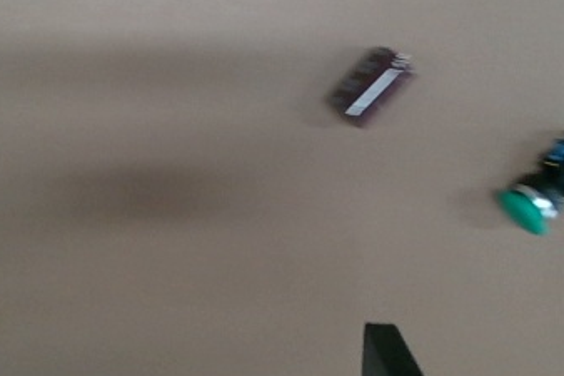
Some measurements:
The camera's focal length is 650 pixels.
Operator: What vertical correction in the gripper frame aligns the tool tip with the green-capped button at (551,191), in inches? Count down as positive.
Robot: 1.4
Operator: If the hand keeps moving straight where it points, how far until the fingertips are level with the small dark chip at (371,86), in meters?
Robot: 0.263
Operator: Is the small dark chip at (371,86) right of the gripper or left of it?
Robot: right
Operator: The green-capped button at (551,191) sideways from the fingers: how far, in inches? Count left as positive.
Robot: -9.5
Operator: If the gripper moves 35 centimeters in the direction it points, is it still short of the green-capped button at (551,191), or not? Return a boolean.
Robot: False
